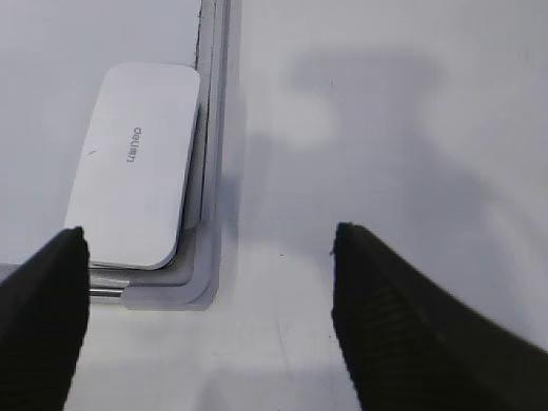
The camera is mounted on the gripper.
measured fingertip distance to the eraser seen at column 136, row 164 (metres): 0.17
